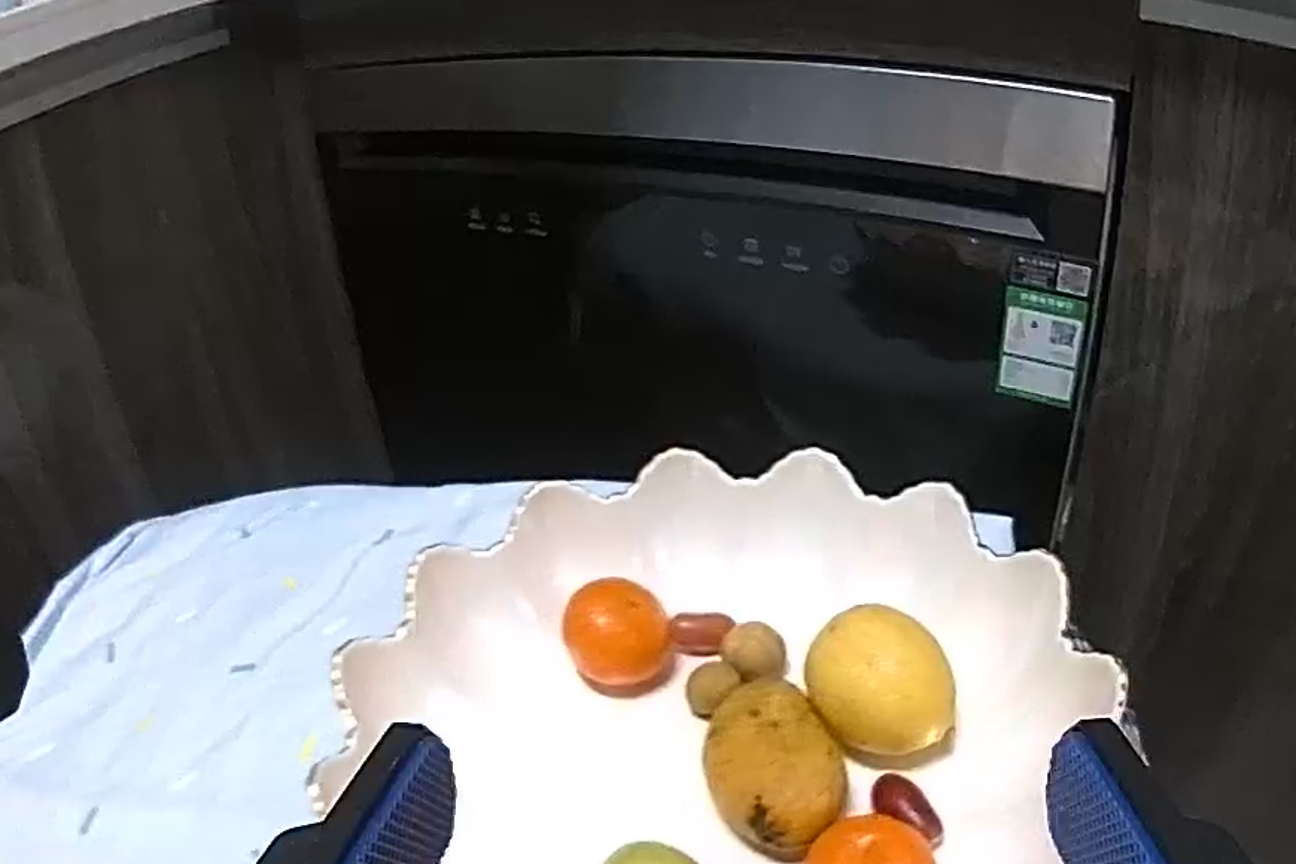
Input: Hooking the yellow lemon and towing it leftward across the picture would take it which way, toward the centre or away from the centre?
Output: Toward the centre
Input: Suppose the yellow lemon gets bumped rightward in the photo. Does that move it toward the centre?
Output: No
